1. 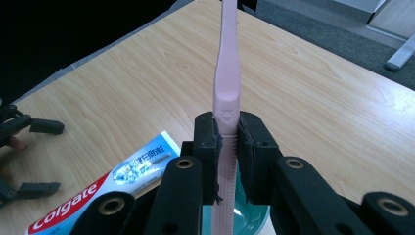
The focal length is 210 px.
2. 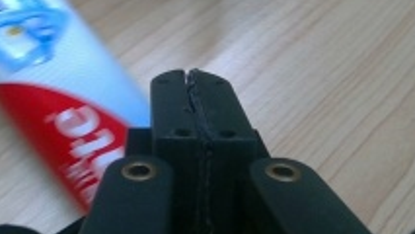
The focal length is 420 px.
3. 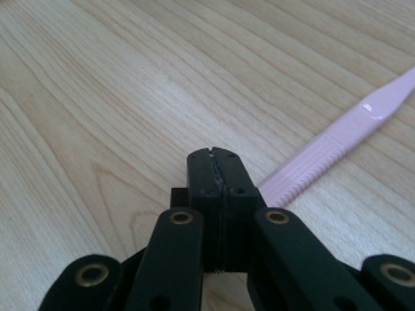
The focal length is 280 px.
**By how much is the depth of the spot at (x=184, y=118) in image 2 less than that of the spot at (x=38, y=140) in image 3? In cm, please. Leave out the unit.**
4.5

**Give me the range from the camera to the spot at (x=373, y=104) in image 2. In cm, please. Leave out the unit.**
18.4

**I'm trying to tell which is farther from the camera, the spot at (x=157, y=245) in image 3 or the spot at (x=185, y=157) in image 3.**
spot at (x=185, y=157) in image 3

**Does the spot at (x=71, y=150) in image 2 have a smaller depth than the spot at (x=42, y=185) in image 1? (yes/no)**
Yes

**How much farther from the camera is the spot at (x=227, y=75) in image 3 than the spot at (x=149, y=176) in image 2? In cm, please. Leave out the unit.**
6.2

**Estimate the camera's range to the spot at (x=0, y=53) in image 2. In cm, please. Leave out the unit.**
13.1

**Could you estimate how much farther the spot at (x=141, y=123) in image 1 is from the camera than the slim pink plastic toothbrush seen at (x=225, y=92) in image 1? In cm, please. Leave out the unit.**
24.4

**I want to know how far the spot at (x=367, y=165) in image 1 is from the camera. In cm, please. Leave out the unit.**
26.7

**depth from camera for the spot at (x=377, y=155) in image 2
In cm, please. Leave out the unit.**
17.3

